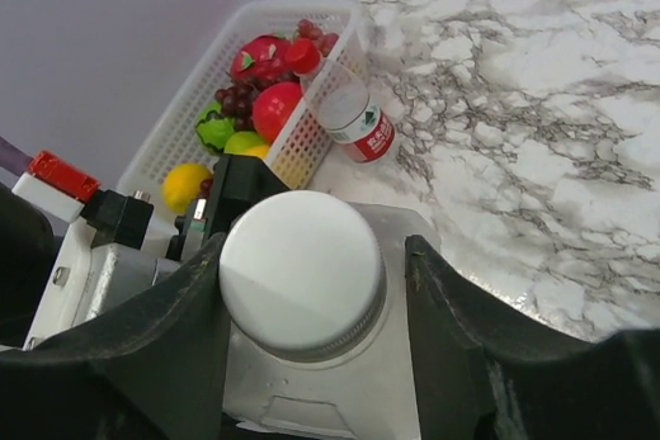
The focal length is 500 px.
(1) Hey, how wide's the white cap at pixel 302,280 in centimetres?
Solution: Probably around 3.7 cm.
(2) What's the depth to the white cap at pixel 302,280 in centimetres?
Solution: That's 11.1 cm.
